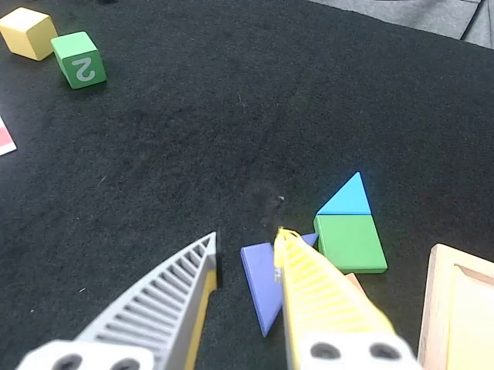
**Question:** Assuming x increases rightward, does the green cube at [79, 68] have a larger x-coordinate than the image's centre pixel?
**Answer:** No

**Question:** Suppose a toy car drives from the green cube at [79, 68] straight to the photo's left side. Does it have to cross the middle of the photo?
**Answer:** No

